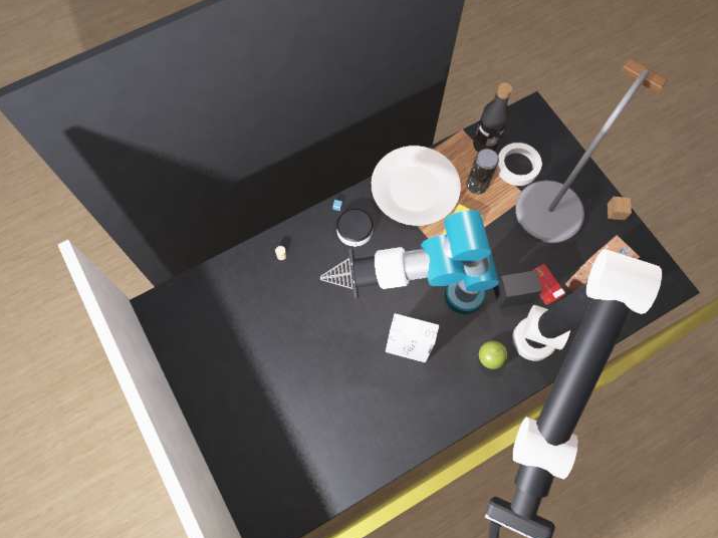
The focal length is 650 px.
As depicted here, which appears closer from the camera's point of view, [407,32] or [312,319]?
[312,319]

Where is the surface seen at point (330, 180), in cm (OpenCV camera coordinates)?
(-10.1, -31.9, 234.1)

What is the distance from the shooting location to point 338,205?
1.559m

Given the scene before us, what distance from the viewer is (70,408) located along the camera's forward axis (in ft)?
7.542

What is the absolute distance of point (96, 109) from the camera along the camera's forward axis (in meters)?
1.433

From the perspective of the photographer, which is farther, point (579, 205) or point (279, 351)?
point (579, 205)

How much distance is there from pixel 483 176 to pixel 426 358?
0.439 metres

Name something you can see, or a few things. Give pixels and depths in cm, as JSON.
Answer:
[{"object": "box", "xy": [517, 289], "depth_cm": 141.8}, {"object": "card", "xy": [548, 285], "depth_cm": 151.4}, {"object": "can", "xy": [482, 171], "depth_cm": 148.2}]

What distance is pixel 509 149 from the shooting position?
160.9 cm

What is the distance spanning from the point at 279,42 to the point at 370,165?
2.918ft

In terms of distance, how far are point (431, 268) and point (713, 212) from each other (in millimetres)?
1929

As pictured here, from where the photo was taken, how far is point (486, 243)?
112.9 cm

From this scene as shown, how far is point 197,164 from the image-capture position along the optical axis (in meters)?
1.815

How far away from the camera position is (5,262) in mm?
2485

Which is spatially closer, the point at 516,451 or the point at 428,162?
the point at 516,451

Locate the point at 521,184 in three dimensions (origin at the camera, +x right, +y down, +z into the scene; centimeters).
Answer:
(39.6, -20.7, 159.4)

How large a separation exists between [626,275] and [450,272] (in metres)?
0.314

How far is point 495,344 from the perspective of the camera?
4.630 ft
